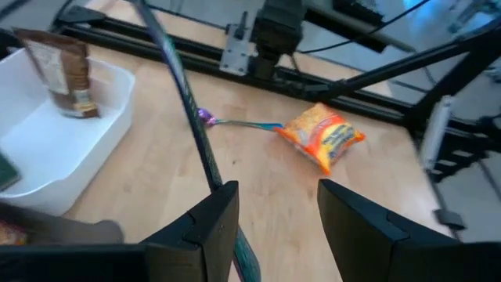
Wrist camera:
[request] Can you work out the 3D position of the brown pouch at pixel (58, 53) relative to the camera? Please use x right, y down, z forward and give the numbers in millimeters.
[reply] (-224, -104, 290)
